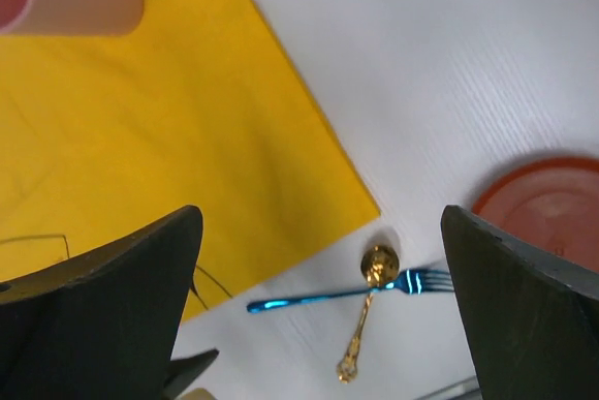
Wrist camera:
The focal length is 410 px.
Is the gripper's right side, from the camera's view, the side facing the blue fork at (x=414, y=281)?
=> yes
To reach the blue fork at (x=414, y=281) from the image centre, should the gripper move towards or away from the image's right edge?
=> towards
